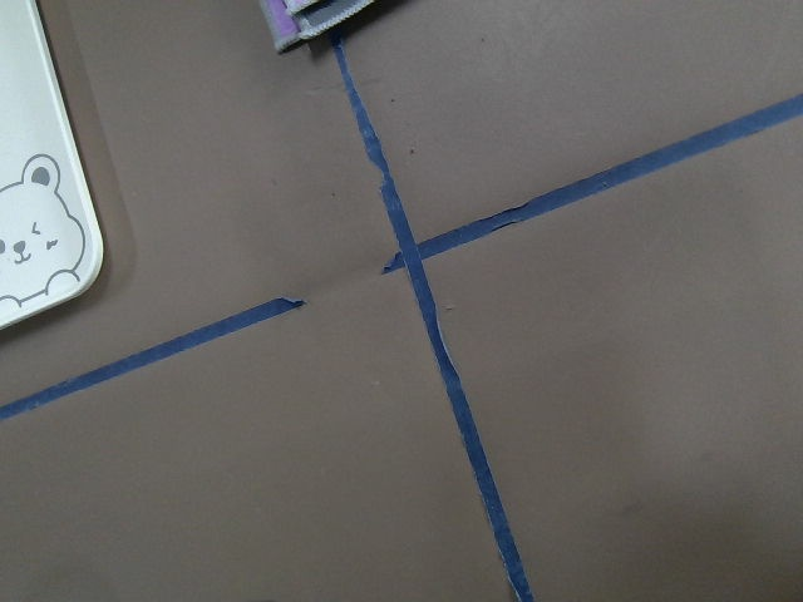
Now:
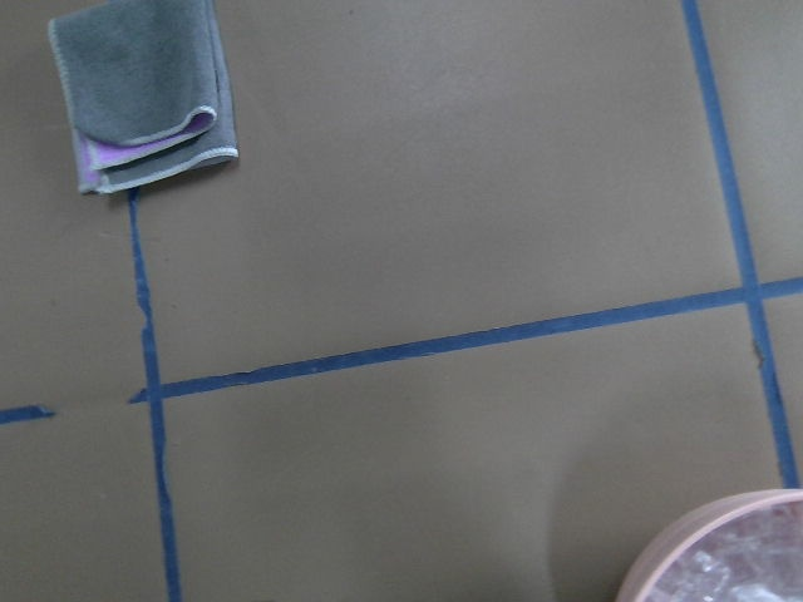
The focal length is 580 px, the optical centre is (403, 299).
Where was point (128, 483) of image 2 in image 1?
[402, 362]
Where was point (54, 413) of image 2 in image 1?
[302, 301]
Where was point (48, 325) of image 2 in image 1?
[274, 207]
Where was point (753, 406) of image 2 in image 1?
out of view
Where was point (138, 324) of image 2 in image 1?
[375, 181]
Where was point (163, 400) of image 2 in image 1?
[424, 261]
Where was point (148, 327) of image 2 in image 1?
[387, 183]
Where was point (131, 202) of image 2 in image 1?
[336, 46]
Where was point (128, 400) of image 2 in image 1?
[383, 270]
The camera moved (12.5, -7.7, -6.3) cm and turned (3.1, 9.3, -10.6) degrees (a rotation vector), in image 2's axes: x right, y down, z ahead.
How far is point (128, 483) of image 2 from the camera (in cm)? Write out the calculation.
In image 1: (402, 362)
Lens distortion: small
Without the rotation = (402, 362) rotated by (-3.1, -9.3, 10.6) degrees = (292, 385)
Disparity in x = 292 - 128 = 164 px
Pixels from centre = 292 - 403 = -111 px
Depth = (focal length * move right - pixels from centre * move ahead) / disparity = (580 * 12.5 - (-111) * (-6.3)) / 164 = (7250 - 699.3) / 164 = 6550.7 / 164 = 39.9 cm
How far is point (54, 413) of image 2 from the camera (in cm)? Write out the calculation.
In image 1: (302, 301)
Lens distortion: small
Without the rotation = (302, 301) rotated by (-3.1, -9.3, 10.6) degrees = (200, 305)
Disparity in x = 200 - 54 = 146 px
Pixels from centre = 200 - 403 = -203 px
Depth = (focal length * move right - pixels from centre * move ahead) / disparity = (580 * 12.5 - (-203) * (-6.3)) / 146 = (7250 - 1278.9) / 146 = 5971.1 / 146 = 40.9 cm
